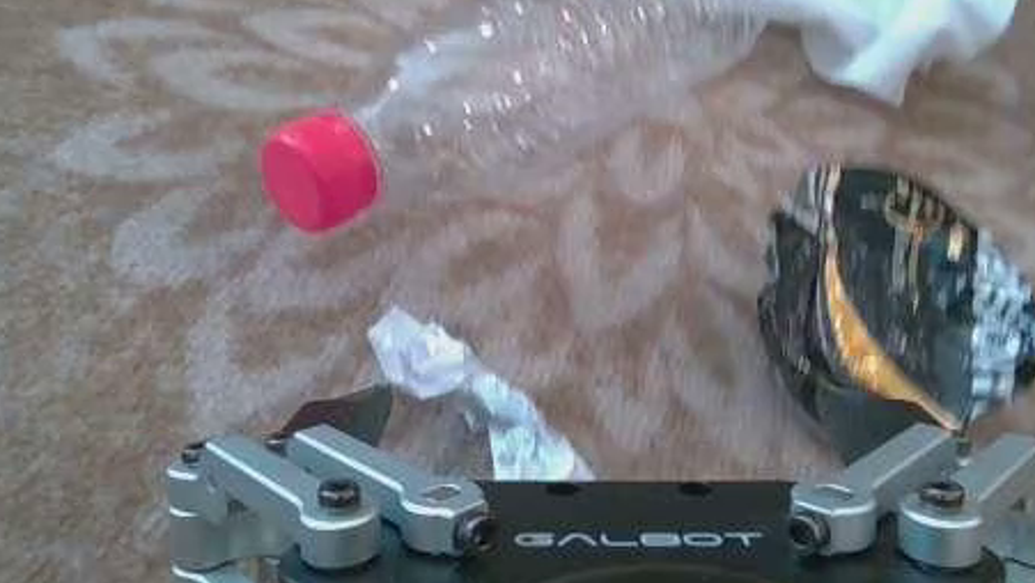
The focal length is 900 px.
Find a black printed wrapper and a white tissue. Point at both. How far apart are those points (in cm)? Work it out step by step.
Black printed wrapper: at (898, 317), depth: about 27.3 cm
White tissue: at (877, 12), depth: about 41.5 cm
Offset in the image plane: about 13.0 cm
Depth offset = 41.5 - 27.3 = 14.2 cm
Distance = sqrt(offset in the image plane^2 + depth offset^2) = sqrt(13.0^2 + 14.2^2) = 19.3 cm
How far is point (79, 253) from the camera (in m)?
0.250
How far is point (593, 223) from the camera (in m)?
0.315
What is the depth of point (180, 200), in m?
0.274
